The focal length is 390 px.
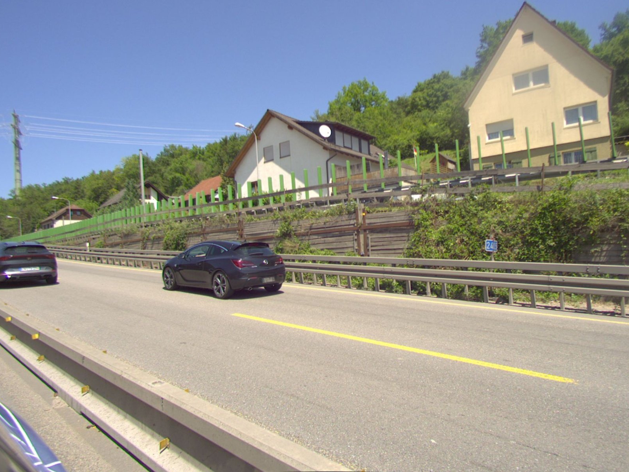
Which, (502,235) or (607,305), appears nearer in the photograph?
(607,305)

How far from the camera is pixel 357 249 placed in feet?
41.5

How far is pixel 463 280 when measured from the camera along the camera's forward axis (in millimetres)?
8922

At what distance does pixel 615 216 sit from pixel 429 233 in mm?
4169

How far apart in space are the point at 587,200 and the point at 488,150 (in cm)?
1738

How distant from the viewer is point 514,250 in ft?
30.9

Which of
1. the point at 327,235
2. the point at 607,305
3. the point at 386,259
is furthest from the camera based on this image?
the point at 327,235

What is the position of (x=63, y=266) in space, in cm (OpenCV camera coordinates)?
(-781, 92, 1260)

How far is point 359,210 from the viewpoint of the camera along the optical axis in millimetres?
12538

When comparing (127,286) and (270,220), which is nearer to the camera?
(127,286)

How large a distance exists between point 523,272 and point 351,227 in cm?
537

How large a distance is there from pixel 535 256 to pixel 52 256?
13.7 metres

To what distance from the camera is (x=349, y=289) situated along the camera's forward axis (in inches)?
448

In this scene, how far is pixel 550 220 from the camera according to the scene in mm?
9047

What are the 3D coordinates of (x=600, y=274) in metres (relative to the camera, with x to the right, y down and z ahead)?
(5.58, 0.73, 7.38)

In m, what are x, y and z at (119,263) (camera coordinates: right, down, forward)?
(-11.20, 1.56, 23.15)

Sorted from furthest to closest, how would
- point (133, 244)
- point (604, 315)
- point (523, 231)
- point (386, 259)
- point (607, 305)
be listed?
point (133, 244) → point (386, 259) → point (523, 231) → point (607, 305) → point (604, 315)

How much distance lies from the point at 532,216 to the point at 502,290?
6.39 feet

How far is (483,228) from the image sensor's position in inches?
387

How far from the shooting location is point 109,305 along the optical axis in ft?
31.2

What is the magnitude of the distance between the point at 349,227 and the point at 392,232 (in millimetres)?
1694

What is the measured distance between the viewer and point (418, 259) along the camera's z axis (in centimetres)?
993

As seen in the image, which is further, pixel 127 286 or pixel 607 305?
pixel 127 286
